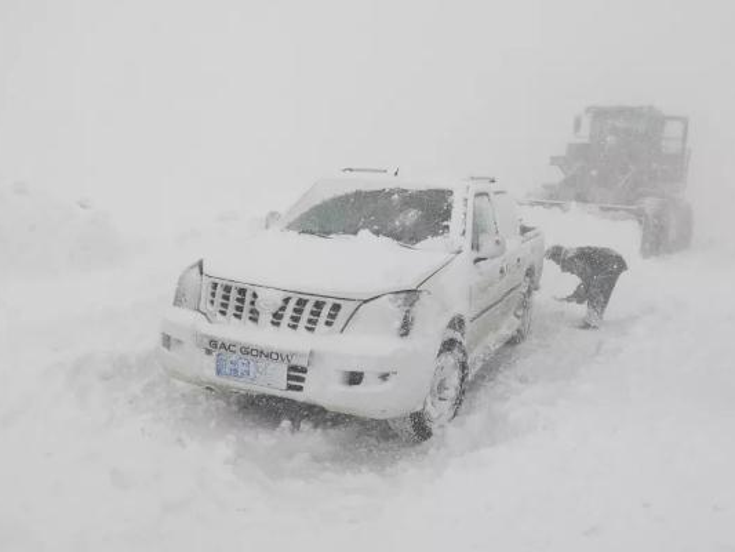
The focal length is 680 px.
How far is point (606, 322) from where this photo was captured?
7286 mm

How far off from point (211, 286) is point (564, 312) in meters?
4.93

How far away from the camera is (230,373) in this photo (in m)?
3.96

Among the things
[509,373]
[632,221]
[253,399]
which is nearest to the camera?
[253,399]

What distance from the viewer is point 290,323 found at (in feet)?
12.9

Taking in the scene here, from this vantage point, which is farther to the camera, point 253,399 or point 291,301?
point 253,399

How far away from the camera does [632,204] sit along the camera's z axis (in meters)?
12.9

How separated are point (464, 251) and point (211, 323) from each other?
5.85 feet

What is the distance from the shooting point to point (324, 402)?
3.82 meters

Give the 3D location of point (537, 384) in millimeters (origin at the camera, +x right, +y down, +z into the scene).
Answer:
(1314, 839, 5260)

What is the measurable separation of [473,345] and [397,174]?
151 cm

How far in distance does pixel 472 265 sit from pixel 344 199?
3.89 feet

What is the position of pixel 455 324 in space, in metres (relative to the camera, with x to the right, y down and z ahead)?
(0.58, 0.32, 4.51)

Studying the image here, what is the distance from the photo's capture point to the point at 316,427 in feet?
14.6

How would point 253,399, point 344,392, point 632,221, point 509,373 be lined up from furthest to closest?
point 632,221, point 509,373, point 253,399, point 344,392

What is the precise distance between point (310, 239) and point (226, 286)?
95cm

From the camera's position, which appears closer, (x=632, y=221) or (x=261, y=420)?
(x=261, y=420)

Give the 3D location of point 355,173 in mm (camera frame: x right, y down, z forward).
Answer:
(-102, -845, 5617)

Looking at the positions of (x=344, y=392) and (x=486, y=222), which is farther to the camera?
(x=486, y=222)

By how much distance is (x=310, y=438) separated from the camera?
13.9ft

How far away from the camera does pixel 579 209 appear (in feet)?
36.9

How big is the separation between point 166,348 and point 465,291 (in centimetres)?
198

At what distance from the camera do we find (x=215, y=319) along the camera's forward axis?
13.5ft
